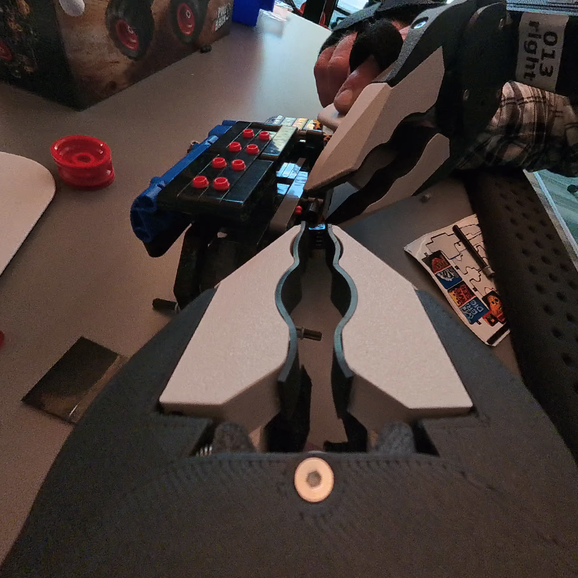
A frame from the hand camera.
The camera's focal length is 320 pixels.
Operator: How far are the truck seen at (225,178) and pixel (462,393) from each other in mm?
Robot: The estimated distance from pixel (462,393) to the truck seen at (225,178) is 104 mm.
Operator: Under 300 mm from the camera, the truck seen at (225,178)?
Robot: Yep.
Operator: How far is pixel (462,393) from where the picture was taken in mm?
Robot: As far as I can tell, pixel (462,393) is 65 mm from the camera.
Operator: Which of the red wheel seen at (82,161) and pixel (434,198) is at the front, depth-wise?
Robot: Out of the red wheel seen at (82,161) and pixel (434,198), closest to the camera is the red wheel seen at (82,161).
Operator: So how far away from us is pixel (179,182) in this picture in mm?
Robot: The distance between the lens and pixel (179,182) is 121 mm.
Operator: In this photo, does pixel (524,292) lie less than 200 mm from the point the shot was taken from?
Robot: Nope.
